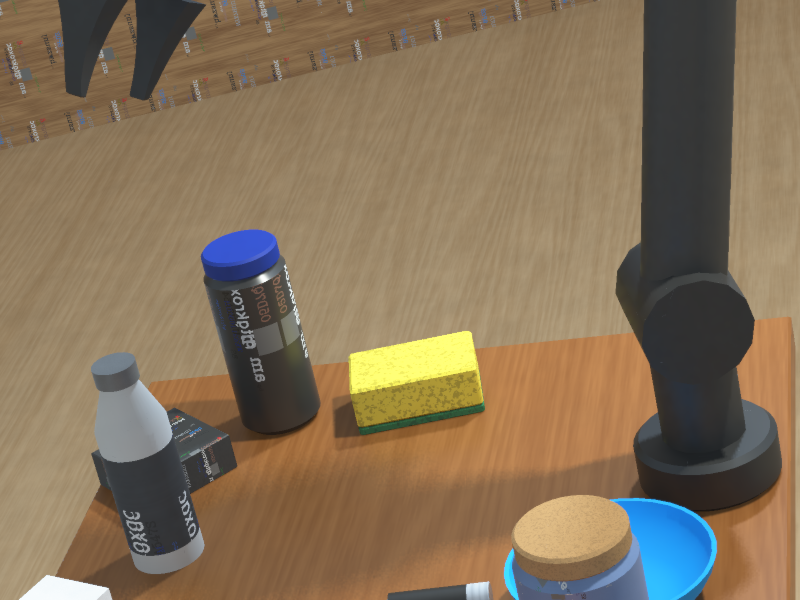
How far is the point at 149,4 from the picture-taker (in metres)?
1.350

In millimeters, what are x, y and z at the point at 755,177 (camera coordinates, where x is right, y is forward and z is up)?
(575, 3614, 198)

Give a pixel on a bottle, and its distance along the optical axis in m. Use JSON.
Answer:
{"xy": [144, 469], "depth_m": 1.484}

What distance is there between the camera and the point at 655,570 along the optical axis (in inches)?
55.06

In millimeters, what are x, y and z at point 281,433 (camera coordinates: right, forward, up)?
(-88, 1658, -99)

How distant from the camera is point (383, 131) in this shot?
4.109 meters

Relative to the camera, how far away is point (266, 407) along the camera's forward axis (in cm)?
164.2

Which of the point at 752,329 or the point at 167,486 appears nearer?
the point at 752,329

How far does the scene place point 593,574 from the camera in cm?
120.3

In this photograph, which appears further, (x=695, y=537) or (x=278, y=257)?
(x=278, y=257)

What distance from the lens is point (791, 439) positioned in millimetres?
1521

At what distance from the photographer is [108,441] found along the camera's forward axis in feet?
4.849

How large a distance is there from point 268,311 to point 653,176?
1.156ft

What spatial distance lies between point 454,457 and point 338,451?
9.2cm

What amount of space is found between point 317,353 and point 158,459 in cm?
189.2

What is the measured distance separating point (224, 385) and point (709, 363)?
474mm

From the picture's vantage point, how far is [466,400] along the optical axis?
1622mm

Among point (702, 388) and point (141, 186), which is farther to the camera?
point (141, 186)
